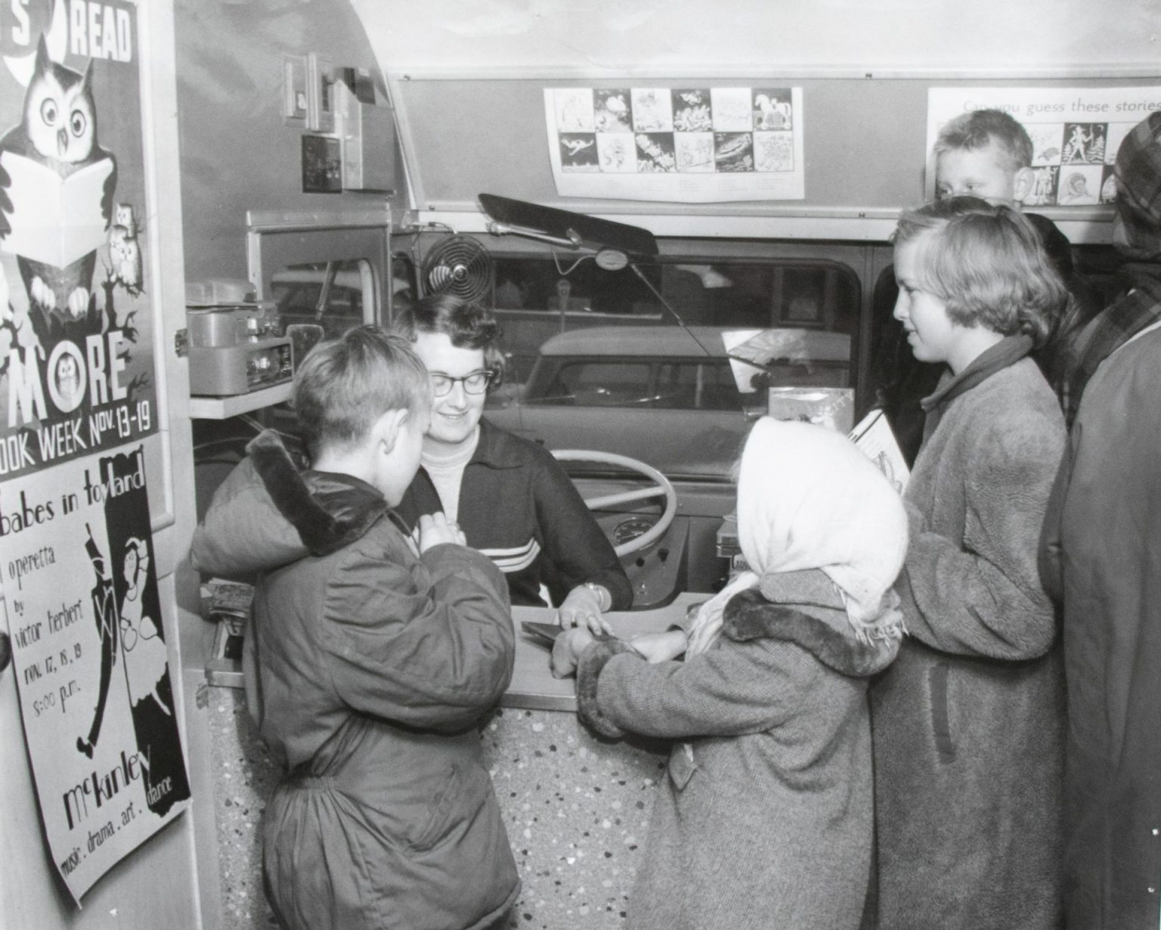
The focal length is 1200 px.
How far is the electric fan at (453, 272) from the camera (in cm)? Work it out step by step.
Edges: (421, 268), (493, 268)
Actual span ≈ 23.4 cm
Span in pixels = 493 - 421 = 72 px
Depth = focal length · actual span / span in pixels = 1200 · 23.4 / 72 = 390.0 cm
